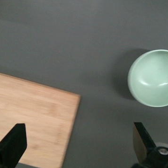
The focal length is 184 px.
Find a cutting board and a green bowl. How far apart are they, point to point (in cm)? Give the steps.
Cutting board: pixel (10, 113), depth ≈ 48.9 cm
Green bowl: pixel (159, 77), depth ≈ 45.9 cm
Offset in the image plane ≈ 40.0 cm
Depth offset = 48.9 - 45.9 = 3.0 cm
Distance = √(offset in the image plane² + depth offset²) = √(40.0² + 3.0²) = 40.1 cm
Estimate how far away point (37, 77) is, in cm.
47.9
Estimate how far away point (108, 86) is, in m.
0.48
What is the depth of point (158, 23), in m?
0.44
